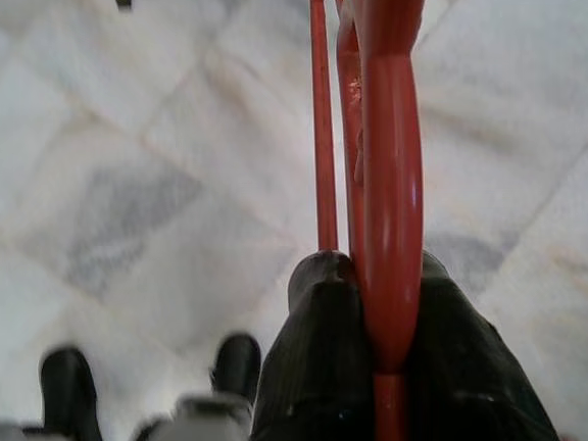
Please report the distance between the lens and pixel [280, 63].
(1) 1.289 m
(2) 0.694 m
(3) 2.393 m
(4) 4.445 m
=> 2
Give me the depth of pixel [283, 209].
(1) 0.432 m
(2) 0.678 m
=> 2
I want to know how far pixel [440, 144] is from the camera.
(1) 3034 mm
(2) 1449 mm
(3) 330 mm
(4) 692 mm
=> 4
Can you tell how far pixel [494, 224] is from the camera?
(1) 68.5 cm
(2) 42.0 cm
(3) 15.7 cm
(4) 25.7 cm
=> 1
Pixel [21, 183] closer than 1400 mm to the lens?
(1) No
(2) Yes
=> 2
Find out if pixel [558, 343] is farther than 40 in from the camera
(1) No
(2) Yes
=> 1
